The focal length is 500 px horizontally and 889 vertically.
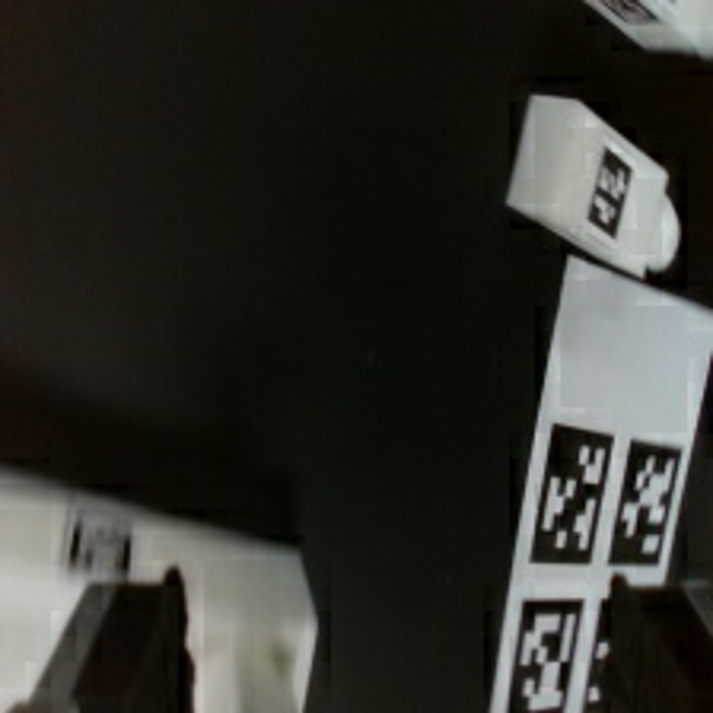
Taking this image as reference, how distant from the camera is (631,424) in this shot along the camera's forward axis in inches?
12.00

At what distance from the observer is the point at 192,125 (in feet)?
0.62

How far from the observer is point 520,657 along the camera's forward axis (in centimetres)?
30.0

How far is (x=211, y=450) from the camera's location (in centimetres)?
21.2

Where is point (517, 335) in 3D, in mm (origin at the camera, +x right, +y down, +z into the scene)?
(81, -4, 263)

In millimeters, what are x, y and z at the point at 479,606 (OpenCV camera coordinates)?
(66, 81, 283)

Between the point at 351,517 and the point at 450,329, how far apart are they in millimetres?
71

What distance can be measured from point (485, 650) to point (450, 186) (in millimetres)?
154

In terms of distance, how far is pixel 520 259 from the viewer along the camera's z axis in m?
0.26

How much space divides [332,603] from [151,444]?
0.10 metres

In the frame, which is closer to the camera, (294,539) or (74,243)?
(74,243)

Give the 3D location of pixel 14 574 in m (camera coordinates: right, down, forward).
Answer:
(-0.115, 0.042, 0.166)

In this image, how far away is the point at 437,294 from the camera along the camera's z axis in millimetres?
241

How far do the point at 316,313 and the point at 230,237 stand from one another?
0.134 ft

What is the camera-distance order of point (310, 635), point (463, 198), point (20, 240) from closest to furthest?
point (20, 240) → point (310, 635) → point (463, 198)

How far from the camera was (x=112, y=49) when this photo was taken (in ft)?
0.58

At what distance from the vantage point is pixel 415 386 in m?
0.24

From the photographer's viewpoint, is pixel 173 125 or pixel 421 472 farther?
pixel 421 472

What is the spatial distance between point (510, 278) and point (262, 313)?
0.414 feet

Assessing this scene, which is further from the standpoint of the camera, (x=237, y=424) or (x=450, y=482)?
(x=450, y=482)

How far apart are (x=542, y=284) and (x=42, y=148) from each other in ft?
0.73

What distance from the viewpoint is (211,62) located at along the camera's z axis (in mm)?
189

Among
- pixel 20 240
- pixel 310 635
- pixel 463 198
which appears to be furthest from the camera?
pixel 463 198
